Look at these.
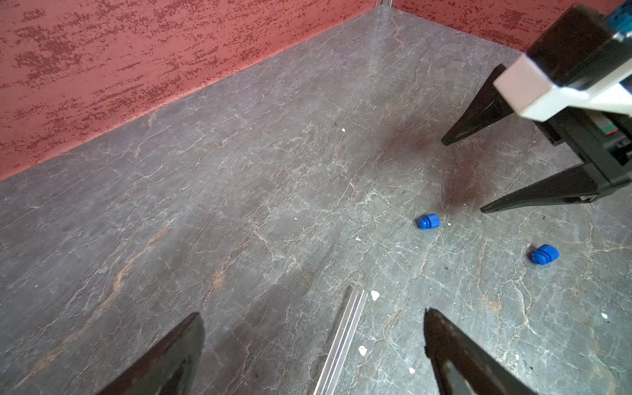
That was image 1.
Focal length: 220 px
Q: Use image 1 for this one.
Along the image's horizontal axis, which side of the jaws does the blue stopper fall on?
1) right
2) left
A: 1
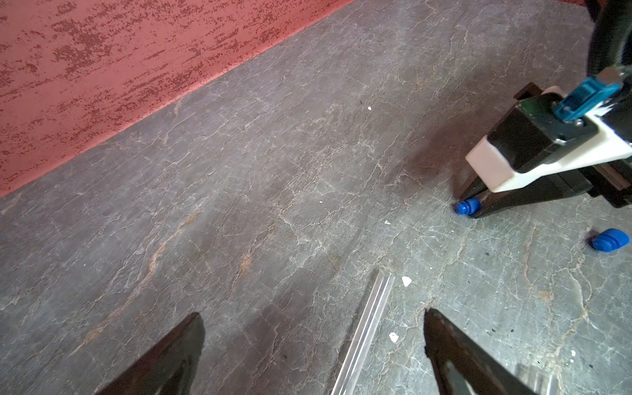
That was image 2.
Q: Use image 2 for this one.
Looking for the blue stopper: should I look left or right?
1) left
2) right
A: 2
